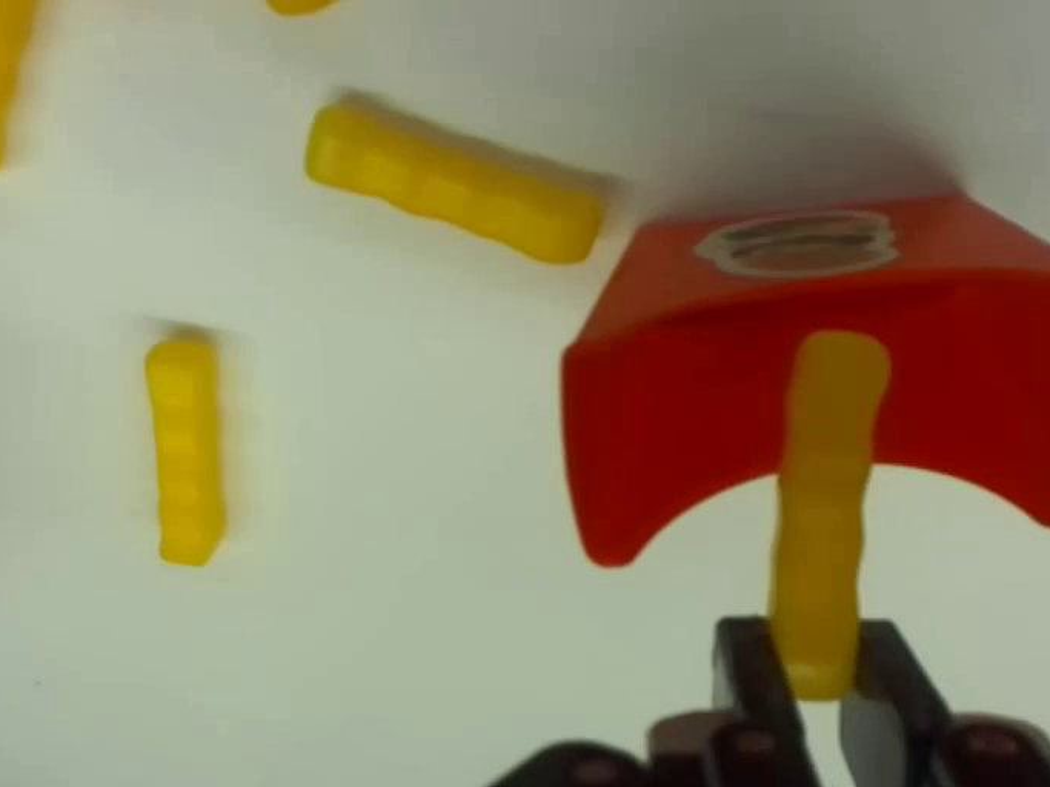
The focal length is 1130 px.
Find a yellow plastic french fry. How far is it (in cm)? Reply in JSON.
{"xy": [841, 371], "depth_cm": 15.1}
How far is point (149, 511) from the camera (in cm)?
26.1
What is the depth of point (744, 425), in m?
0.167
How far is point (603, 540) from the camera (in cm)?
16.9
